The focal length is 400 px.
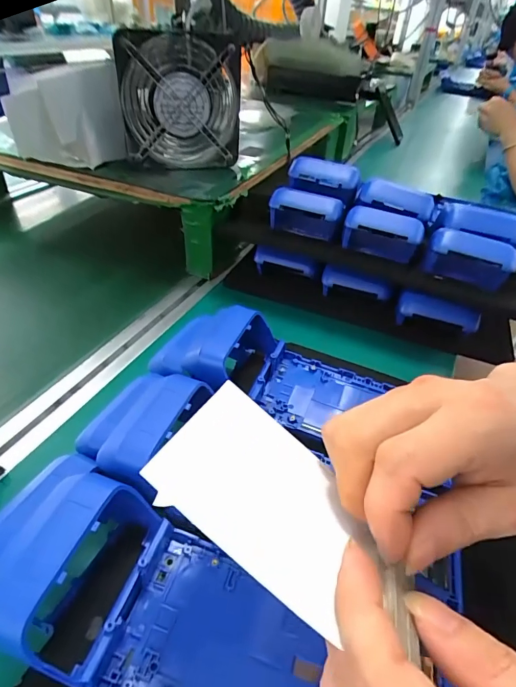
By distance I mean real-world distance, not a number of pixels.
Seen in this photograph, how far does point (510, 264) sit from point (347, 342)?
0.177 meters

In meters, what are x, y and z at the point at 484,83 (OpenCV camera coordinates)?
(1.216, -1.397, 2.156)

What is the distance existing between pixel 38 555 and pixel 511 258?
1.432 feet

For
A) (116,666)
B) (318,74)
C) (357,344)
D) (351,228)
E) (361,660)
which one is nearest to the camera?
(361,660)

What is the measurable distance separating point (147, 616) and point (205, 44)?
0.561 metres

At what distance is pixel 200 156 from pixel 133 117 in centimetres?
9.5

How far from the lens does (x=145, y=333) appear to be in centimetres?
45.1

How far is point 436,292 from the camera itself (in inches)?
16.78

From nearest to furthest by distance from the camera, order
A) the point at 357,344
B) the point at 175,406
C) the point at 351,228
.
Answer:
the point at 175,406 → the point at 351,228 → the point at 357,344

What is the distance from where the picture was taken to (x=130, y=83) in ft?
1.552

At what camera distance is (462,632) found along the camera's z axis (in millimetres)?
143

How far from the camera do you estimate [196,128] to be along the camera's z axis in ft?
1.698

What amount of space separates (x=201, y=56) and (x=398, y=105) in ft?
4.458

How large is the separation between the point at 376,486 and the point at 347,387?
195 mm

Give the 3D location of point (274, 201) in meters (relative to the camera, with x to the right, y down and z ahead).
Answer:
(0.018, -0.158, 0.445)

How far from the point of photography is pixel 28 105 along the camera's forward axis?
1.535ft

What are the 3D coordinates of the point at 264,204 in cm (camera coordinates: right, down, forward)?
(0.9, -17.6, 50.9)

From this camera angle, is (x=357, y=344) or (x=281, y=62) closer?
(x=357, y=344)

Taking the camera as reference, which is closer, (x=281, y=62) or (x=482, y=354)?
(x=482, y=354)

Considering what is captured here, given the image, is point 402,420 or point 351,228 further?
point 351,228

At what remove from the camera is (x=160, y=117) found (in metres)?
0.501

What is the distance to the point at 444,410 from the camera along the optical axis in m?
0.164

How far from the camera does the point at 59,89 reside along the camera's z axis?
45.9 centimetres
